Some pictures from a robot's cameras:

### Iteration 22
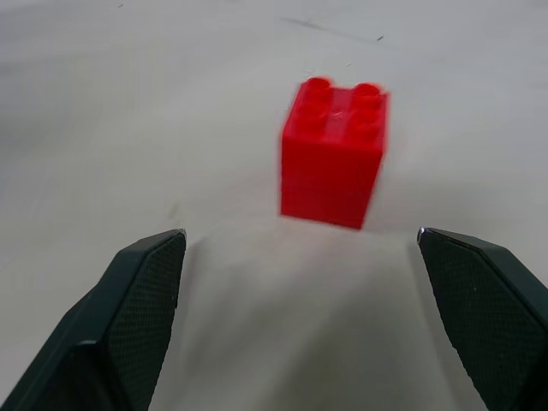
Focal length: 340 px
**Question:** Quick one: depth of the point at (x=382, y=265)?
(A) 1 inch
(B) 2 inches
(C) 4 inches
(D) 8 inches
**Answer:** C

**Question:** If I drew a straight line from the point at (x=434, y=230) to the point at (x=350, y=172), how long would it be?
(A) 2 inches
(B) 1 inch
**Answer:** B


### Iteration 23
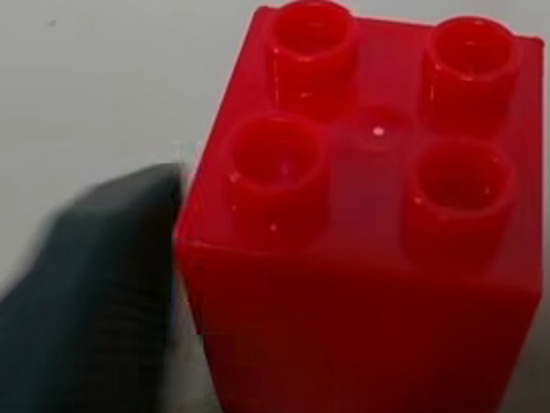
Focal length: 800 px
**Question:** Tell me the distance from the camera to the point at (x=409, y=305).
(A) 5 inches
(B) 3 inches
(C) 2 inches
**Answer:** B

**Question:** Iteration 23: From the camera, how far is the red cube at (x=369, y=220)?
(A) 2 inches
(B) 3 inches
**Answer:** B

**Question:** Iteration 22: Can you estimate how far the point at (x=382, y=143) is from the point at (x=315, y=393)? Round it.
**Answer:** 3 inches

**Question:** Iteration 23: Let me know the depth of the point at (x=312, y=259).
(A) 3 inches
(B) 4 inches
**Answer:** A

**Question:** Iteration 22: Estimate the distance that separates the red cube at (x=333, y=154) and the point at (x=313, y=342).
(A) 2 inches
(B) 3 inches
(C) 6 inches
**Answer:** A

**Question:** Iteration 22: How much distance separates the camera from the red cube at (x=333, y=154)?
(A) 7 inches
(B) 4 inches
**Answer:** B

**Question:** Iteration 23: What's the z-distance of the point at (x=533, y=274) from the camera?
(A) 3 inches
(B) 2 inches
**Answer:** A

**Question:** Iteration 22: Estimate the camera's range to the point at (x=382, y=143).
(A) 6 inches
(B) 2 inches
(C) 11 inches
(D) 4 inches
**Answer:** D

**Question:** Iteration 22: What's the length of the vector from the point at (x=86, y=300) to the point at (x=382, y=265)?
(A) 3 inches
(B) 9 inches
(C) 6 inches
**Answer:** A

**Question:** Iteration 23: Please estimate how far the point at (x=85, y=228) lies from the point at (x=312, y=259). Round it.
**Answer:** 1 inch

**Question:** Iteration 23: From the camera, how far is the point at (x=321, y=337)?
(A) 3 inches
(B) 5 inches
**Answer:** A

